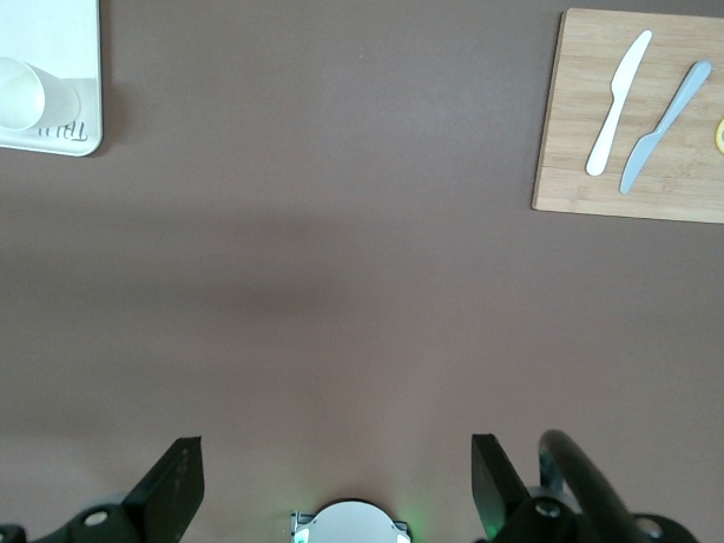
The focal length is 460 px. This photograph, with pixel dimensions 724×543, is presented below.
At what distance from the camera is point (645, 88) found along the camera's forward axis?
557 mm

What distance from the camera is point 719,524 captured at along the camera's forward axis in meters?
0.73

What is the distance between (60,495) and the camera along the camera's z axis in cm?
73.0

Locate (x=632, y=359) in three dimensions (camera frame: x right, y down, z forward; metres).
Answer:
(0.396, 0.130, 0.657)

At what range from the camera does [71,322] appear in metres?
0.65

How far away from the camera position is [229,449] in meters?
0.70

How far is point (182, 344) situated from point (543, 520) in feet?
2.10

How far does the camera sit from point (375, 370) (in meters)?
0.67

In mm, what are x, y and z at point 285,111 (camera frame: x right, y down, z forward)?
(-96, -203, 579)

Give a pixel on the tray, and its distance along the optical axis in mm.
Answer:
(70, 39), 558 mm

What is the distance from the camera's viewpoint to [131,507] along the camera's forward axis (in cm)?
11.3

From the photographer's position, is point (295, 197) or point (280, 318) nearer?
point (295, 197)

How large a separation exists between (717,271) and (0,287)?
1.00 metres

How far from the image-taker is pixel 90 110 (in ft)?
1.89

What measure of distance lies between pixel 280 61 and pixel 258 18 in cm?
5.5

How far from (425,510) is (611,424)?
0.32m

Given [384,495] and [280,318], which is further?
[384,495]

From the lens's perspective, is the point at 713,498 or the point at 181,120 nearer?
the point at 181,120
